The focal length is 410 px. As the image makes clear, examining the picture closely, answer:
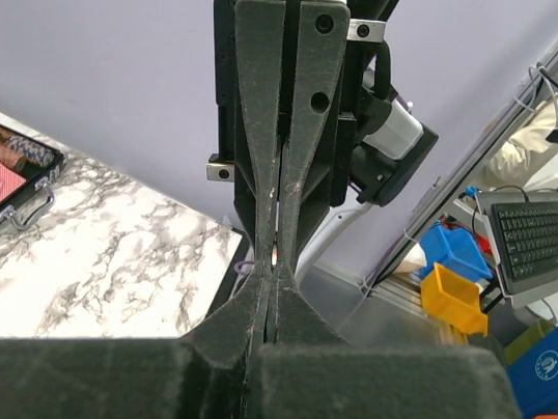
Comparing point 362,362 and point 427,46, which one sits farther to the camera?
point 427,46

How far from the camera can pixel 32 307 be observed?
59.0 cm

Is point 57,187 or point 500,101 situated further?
point 57,187

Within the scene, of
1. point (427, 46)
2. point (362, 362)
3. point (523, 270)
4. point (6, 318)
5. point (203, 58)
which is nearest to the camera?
point (362, 362)

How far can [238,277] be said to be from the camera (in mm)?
816

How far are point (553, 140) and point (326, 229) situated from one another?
0.351 metres

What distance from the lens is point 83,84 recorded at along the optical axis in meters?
0.857

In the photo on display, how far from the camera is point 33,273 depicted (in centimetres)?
63.1

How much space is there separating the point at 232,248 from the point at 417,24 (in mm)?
551

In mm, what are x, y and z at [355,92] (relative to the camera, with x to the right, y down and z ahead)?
(40, -61, 213)

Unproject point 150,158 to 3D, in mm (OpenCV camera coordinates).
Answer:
(-286, -114, 919)

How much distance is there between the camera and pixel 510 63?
26.87 inches

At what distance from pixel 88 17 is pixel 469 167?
0.777 meters

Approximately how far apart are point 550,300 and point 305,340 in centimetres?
305.9

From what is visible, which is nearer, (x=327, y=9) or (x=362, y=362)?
(x=362, y=362)

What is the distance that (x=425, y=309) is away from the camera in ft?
3.299

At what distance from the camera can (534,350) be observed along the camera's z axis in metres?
2.177

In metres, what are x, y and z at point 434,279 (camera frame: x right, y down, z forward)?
(0.397, 0.179, 1.022)

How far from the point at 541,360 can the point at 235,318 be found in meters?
2.567

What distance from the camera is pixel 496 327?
8.404ft

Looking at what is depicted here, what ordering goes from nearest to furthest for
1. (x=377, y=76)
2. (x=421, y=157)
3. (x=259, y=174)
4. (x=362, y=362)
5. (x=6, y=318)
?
(x=362, y=362) → (x=259, y=174) → (x=377, y=76) → (x=421, y=157) → (x=6, y=318)

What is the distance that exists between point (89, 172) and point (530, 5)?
85.9 cm

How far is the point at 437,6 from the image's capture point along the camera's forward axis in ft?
2.169
